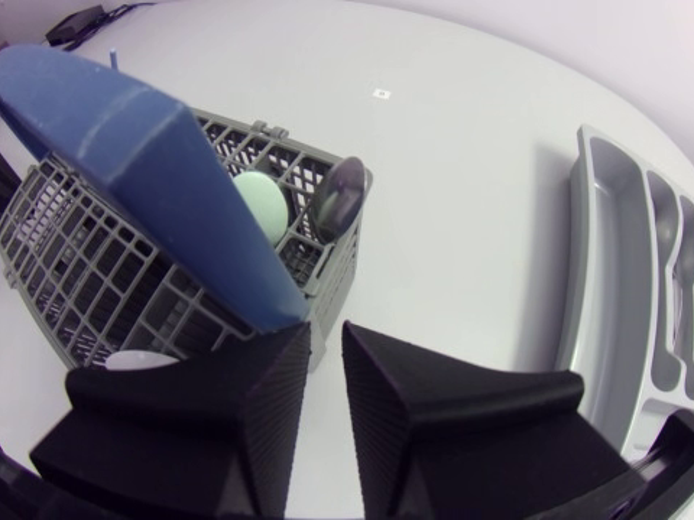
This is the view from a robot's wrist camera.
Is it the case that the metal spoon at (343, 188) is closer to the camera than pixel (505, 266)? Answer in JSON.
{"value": true}
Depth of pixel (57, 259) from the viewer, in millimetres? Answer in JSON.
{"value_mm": 121}
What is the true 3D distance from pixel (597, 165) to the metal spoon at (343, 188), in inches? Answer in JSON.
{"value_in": 12.7}
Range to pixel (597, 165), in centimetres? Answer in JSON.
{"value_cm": 26.6}
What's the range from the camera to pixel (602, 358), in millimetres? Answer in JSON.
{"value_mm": 213}
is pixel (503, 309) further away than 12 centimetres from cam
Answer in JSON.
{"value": true}
